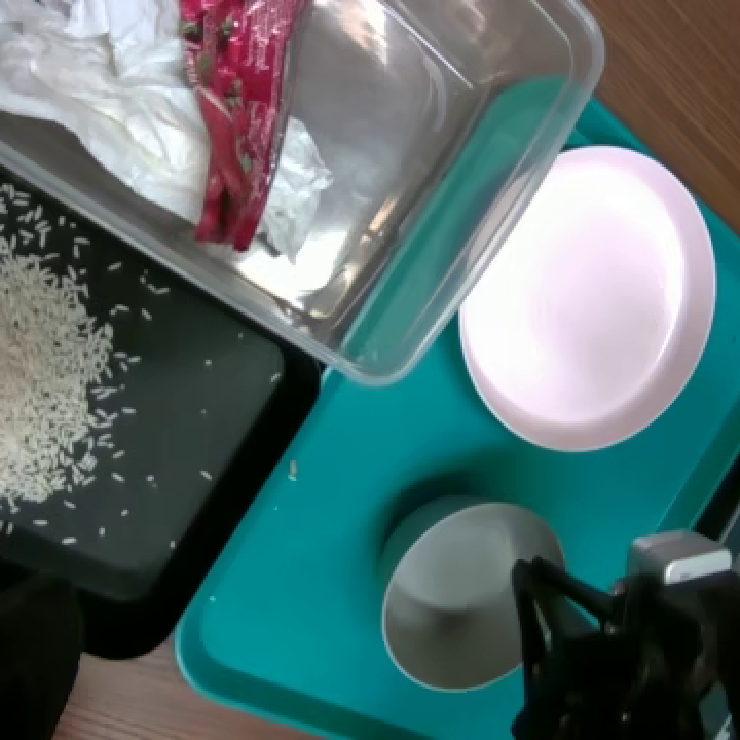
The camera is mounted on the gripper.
Prompt: How far away does the bowl @ (x=590, y=305) sit from the point where this was shot?
[a] 691 millimeters [b] 426 millimeters
Response: b

Prompt: The red wrapper — left of the gripper or not?
[a] Yes [b] No
Response: a

Prompt: depth from camera for the red wrapper
[a] 284 millimeters [b] 1288 millimeters [c] 470 millimeters [d] 778 millimeters
Response: a

Prompt: Before grasping the bowl @ (x=590, y=305), does the gripper need to go left?
[a] Yes [b] No
Response: b

Prompt: To have my jaws aim straight at the red wrapper, which way in my camera view: up or down?
[a] up [b] down
Response: a

